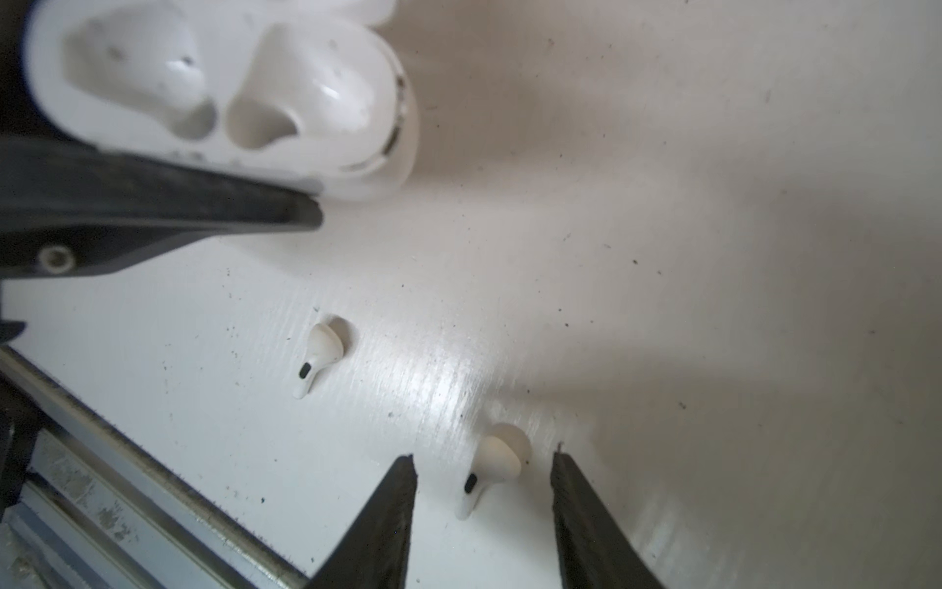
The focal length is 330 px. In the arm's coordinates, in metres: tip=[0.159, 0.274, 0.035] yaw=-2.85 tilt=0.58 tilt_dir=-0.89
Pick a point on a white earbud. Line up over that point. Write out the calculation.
White earbud: at (502, 455)
Where the gripper would land: (497, 441)
Gap right in the picture ≈ 0.002 m
Gap up in the picture ≈ -0.005 m
Picture right, in the arm's axes = (cos(yaw), sin(yaw)) = (cos(-2.85), sin(-2.85)) = (-0.958, -0.287)
Picture up, in the arm's axes = (-sin(yaw), cos(yaw)) = (0.287, -0.958)
Move = gap right × picture right + gap up × picture up = 0.002 × (-0.958, -0.287) + (-0.005) × (0.287, -0.958) = (-0.003, 0.004) m
Target = tip + move = (0.159, 0.274) + (-0.003, 0.004) = (0.156, 0.278) m
Distance to move = √((-0.003)² + 0.004²) = 0.005 m
Lined up already (within 0.02 m)? 0.005 < 0.02, so yes
